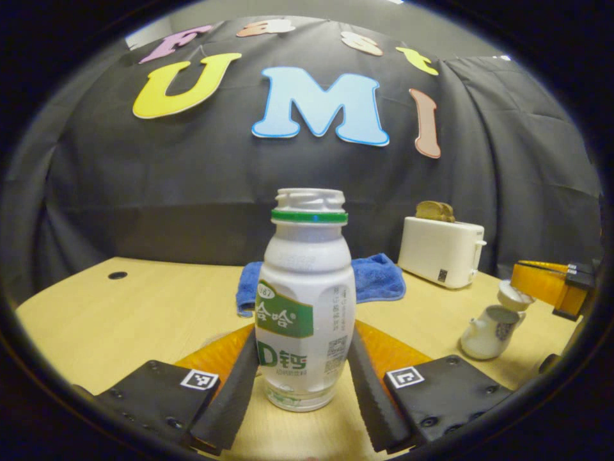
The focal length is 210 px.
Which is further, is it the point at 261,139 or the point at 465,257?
the point at 261,139

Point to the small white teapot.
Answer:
(487, 330)

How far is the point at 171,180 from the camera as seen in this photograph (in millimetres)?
473

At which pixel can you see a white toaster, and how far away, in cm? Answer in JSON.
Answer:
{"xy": [442, 250], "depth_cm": 42.2}

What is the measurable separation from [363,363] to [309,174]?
50.1cm

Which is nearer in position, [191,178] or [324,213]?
[324,213]

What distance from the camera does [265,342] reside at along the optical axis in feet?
0.32

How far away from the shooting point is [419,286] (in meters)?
0.43

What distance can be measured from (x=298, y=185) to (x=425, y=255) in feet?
1.30

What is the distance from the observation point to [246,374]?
83 mm

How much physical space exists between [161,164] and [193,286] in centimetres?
40.8

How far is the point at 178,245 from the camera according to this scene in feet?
1.70

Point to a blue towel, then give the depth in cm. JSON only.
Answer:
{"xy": [378, 285], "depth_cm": 39.5}

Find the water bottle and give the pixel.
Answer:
(306, 301)

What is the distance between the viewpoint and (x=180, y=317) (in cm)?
27.6

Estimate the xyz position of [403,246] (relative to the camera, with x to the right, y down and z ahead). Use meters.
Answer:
(0.288, 0.052, 0.561)

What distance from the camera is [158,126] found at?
0.43 m

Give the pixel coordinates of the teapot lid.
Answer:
(514, 296)

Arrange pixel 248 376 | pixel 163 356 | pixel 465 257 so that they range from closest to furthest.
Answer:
pixel 248 376 < pixel 163 356 < pixel 465 257

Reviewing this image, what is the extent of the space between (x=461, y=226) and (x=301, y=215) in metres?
0.45

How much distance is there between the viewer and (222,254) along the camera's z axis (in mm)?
537

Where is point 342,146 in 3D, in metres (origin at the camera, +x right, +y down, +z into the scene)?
(0.098, -0.259, 0.512)
